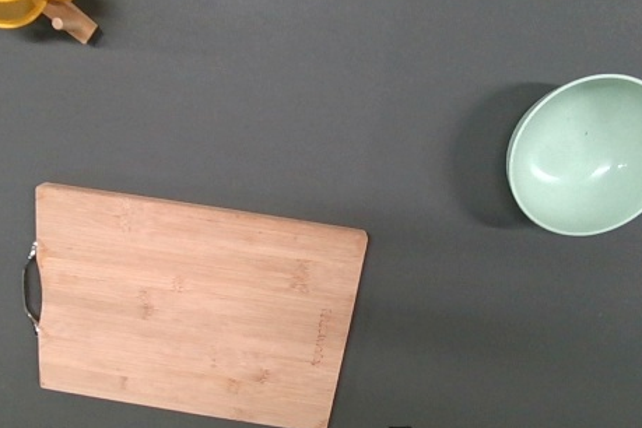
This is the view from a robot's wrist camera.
The span of the cutting board from edge to edge is 32.3 centimeters.
In the real scene, the cutting board seen at (183, 308) and the green bowl seen at (593, 148) are separated by 41.7 centimeters, point to point.
The cutting board lies at roughly 56.5 centimeters from the camera.
